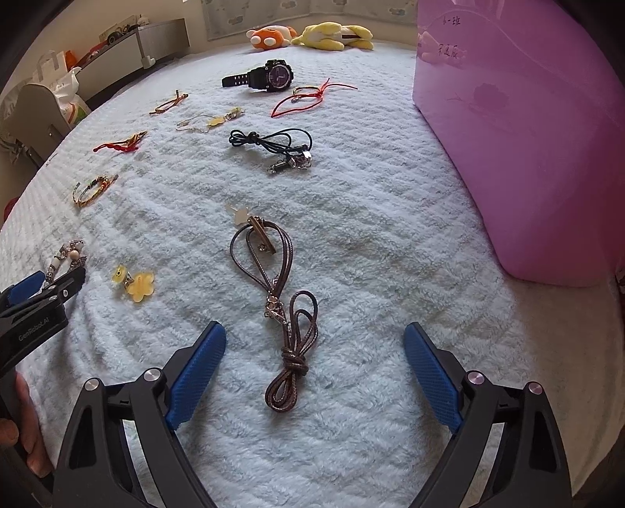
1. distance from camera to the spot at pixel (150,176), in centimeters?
17.1 cm
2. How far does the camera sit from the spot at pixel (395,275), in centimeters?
11.9 cm
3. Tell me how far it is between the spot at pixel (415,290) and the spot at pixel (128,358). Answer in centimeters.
15.7 cm
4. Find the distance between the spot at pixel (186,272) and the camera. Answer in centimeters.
12.1 cm
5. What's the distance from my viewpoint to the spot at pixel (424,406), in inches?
3.3 in
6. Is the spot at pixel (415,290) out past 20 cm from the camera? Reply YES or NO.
NO
